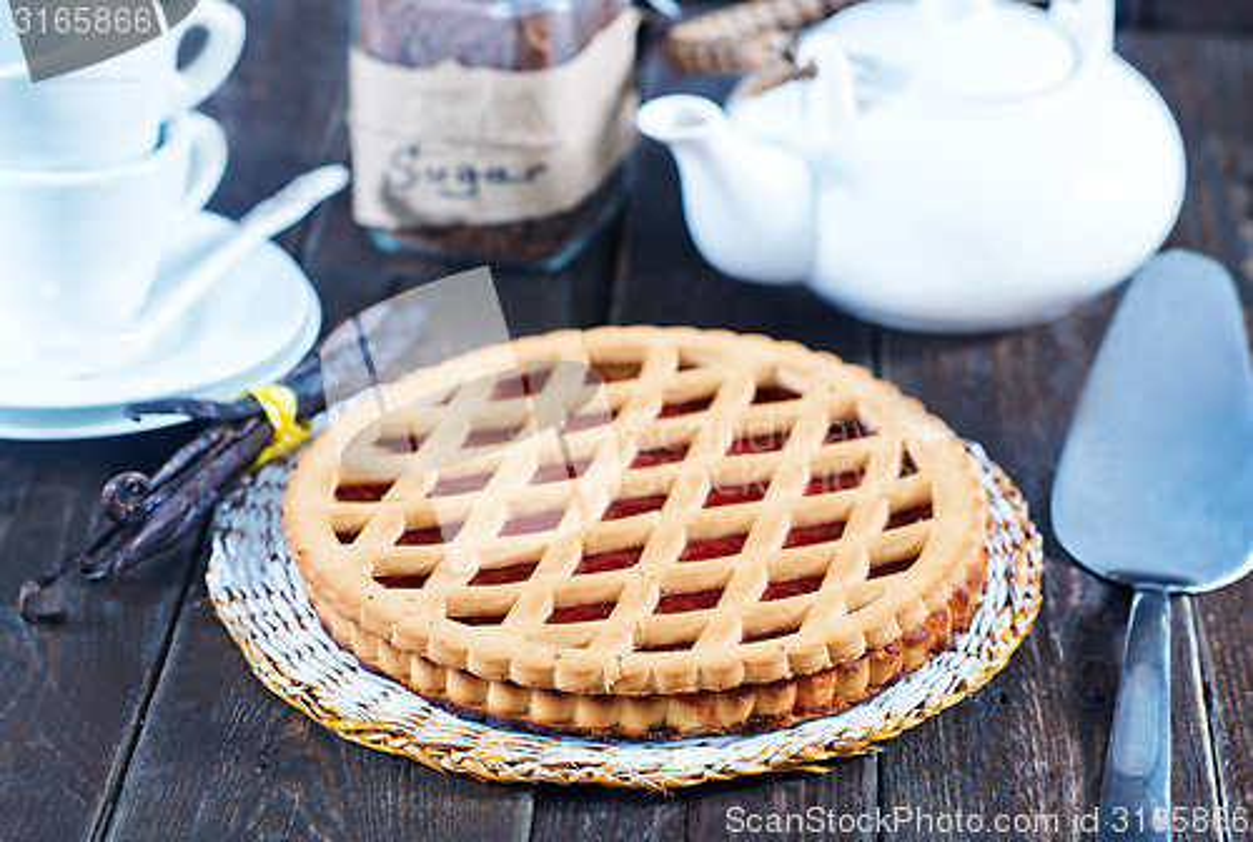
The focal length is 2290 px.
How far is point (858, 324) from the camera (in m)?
0.973
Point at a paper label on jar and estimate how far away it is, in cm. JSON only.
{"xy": [489, 136], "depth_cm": 98.0}
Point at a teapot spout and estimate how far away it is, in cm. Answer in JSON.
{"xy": [738, 191], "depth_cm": 91.0}
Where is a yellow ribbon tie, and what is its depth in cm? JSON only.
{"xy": [279, 422], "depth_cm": 85.5}
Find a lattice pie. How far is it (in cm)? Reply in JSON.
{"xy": [640, 535], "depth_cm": 79.1}
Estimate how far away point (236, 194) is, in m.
1.071
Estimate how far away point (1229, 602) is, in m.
0.818
